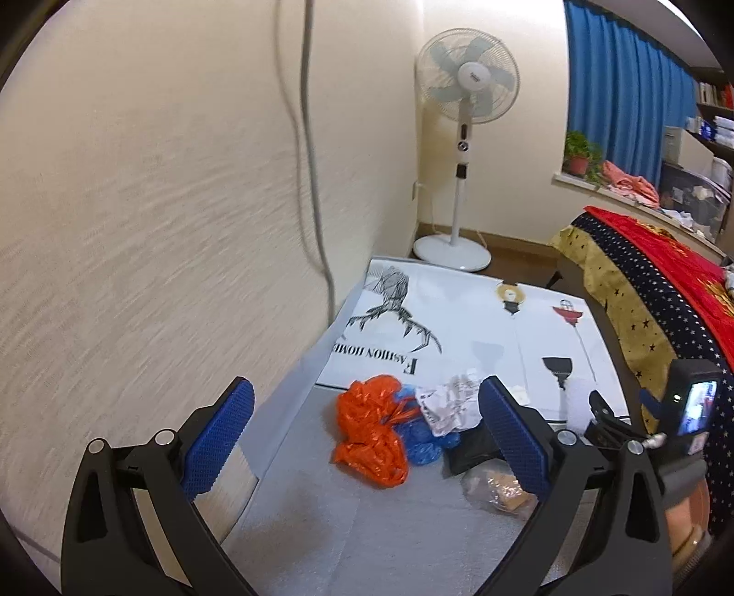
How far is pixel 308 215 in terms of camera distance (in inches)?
11.43

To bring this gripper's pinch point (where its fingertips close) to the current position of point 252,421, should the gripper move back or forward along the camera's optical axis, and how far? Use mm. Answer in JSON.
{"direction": "forward", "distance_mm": 102}

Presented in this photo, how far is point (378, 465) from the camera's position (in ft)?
0.794

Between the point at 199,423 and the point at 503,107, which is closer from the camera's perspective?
the point at 199,423

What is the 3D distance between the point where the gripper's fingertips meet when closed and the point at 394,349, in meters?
0.281

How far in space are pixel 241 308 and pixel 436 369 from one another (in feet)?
0.907

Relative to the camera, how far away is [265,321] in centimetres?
24.3

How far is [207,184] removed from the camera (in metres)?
0.145

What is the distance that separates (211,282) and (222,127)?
105mm

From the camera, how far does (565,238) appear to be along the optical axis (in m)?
0.955

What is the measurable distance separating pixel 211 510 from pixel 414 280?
49.5 centimetres

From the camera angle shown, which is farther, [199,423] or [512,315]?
[512,315]

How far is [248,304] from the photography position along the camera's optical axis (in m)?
0.215

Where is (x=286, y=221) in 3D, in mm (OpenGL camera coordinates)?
(-76, 72, -250)

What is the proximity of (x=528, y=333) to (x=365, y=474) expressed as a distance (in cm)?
35.6

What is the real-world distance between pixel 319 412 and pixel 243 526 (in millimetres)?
168

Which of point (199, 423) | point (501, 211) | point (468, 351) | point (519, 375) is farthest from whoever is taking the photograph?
point (501, 211)

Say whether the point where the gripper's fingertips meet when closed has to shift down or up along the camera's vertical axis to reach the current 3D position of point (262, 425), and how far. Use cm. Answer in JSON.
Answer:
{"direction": "down", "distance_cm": 9.2}

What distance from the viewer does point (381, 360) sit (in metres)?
0.390

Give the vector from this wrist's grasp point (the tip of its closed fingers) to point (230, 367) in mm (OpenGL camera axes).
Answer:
(-108, -19, -68)

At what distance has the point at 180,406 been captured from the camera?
0.145 metres

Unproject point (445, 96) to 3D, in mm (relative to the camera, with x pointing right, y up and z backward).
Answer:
(313, 821, -899)

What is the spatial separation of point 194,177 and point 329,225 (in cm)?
22.5

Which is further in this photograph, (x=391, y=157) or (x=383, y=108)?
(x=391, y=157)

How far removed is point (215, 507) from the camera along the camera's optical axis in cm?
16.9

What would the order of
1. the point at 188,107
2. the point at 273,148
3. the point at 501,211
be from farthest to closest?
1. the point at 501,211
2. the point at 273,148
3. the point at 188,107

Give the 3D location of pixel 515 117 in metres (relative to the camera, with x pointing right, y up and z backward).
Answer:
(0.750, 0.923, -1.067)
